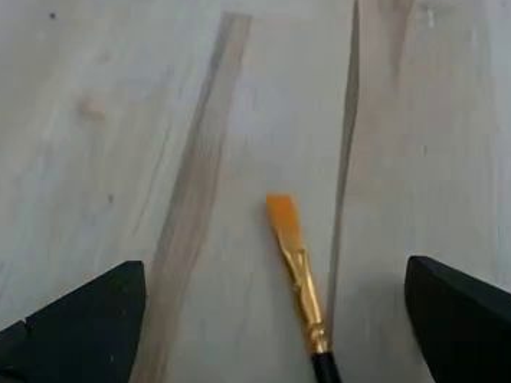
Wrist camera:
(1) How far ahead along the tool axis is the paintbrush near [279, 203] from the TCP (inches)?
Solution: The paintbrush near [279, 203]: 0.8 in.
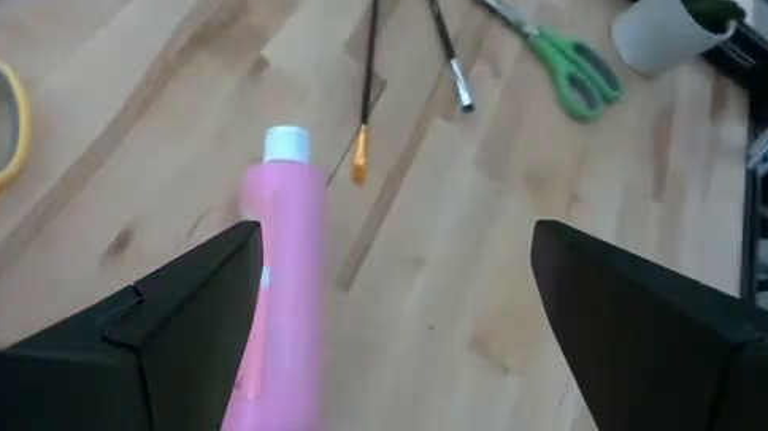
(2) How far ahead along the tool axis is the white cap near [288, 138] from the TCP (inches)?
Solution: The white cap near [288, 138]: 7.2 in.
